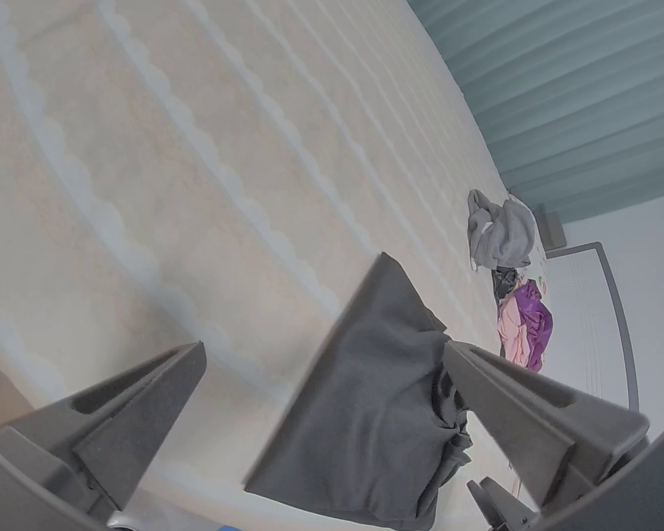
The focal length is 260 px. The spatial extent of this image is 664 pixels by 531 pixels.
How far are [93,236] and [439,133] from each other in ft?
1.995

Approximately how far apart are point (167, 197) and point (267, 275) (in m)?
0.080

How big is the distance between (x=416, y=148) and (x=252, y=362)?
1.261 feet

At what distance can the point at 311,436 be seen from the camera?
0.166 meters

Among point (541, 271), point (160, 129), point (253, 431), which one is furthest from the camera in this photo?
point (541, 271)

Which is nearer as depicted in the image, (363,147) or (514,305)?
(363,147)

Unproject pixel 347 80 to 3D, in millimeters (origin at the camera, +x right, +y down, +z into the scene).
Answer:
(21, -232, 277)

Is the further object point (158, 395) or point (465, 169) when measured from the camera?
point (465, 169)

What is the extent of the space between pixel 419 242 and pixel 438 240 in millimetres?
68

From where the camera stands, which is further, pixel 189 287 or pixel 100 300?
pixel 189 287

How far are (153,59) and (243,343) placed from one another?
20.0 centimetres

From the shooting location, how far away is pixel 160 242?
0.126m

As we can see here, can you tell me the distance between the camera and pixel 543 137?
3.716ft

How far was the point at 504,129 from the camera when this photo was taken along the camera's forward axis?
1.220 meters

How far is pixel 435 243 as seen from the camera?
1.217 feet

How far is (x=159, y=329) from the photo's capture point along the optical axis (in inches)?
4.77

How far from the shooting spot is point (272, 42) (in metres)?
0.196

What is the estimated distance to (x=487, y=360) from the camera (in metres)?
0.076

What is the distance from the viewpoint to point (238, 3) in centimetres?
16.9

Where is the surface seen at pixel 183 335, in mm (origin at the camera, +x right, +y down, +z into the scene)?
(-80, 40, 129)

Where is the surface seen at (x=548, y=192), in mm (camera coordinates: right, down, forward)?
(1420, -420, 1361)

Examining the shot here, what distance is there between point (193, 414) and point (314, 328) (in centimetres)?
10.0

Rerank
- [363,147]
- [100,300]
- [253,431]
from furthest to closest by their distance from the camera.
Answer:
[363,147] → [253,431] → [100,300]
